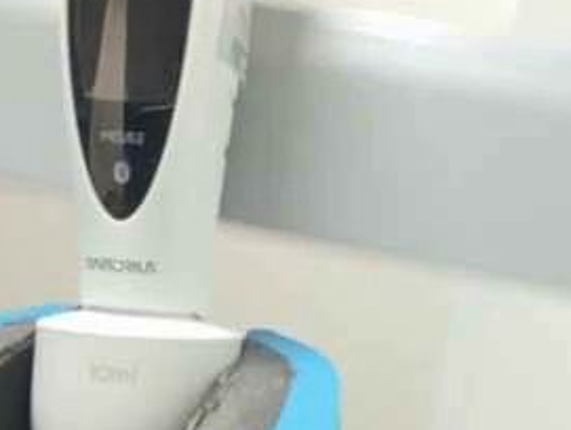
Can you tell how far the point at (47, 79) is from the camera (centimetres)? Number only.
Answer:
21.7
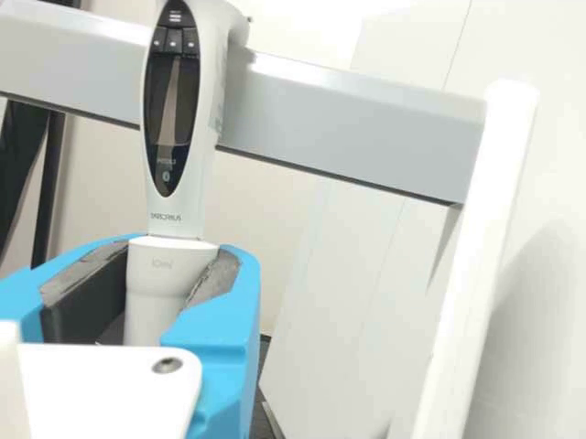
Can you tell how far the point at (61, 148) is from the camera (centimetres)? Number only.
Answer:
96.4
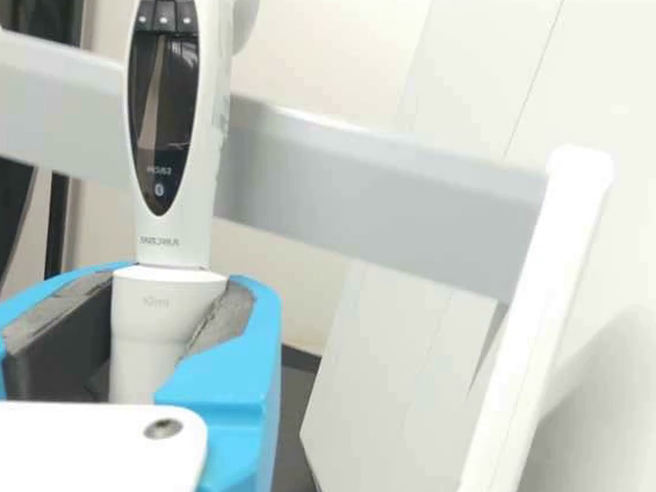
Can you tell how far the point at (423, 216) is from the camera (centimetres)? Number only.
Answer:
19.9
